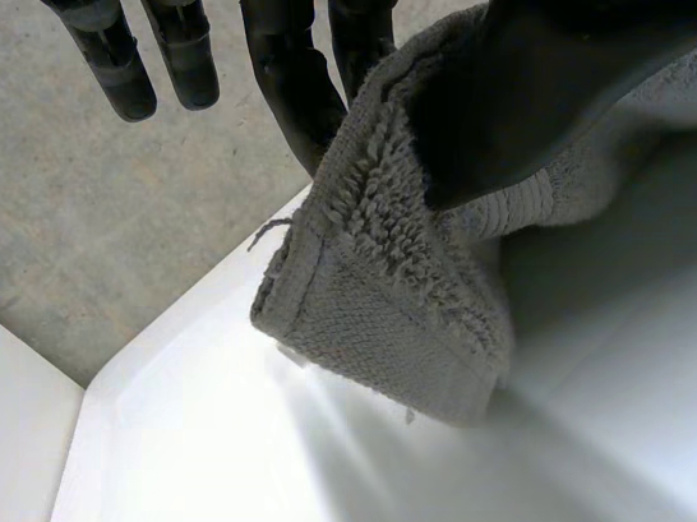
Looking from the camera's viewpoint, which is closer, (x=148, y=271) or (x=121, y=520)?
(x=121, y=520)

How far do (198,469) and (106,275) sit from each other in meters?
0.396

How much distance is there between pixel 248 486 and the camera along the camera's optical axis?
0.283 m

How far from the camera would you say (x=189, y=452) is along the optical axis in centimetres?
35.6

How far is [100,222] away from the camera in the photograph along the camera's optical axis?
24.62 inches

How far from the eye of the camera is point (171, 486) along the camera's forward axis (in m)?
0.336

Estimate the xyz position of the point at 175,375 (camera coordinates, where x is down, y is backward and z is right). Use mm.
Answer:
(110, -481, -166)

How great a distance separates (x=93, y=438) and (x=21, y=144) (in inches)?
13.64

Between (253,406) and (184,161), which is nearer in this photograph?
(253,406)

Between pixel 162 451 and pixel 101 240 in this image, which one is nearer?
pixel 162 451

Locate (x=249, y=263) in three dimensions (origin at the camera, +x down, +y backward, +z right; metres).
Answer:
(0.003, -0.603, -0.119)

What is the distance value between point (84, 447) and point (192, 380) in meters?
0.151

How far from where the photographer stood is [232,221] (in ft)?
2.245

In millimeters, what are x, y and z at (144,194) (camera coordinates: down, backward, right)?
(-85, -636, -260)

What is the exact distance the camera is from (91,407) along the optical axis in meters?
0.571

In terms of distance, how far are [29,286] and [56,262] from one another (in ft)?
0.142

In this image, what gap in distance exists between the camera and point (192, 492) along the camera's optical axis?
1.037 feet

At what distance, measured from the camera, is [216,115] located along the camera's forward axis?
0.644 metres

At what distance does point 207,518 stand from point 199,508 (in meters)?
0.014

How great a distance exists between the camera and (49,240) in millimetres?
610

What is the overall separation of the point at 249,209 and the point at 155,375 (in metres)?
0.263
